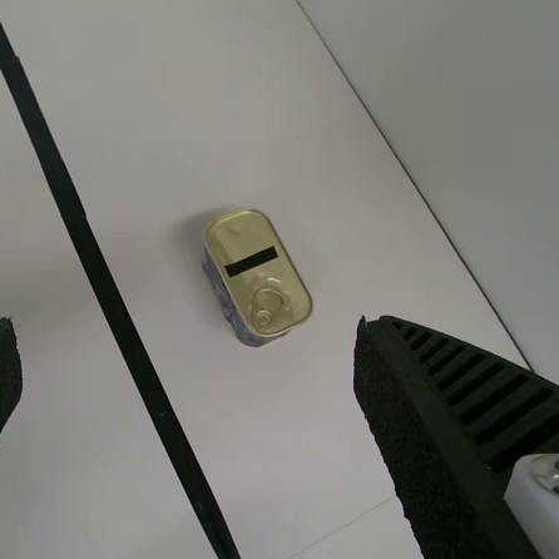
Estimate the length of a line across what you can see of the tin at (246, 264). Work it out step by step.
Actual size ~ 10.2 cm
Edges: (223, 217), (282, 335)
Apparent size = sqrt((282 - 223)**2 + (335 - 217)**2) = 132 px
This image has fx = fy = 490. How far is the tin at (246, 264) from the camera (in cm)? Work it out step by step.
Depth = focal length * actual size / apparent size = 490 * 10.2 / 132 = 37.9 cm
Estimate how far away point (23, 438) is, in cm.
35.4
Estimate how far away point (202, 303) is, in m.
0.408
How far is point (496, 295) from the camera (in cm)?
44.2
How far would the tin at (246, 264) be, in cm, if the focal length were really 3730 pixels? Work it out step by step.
Depth = focal length * actual size / apparent size = 3730 * 10.2 / 132 = 288.2 cm
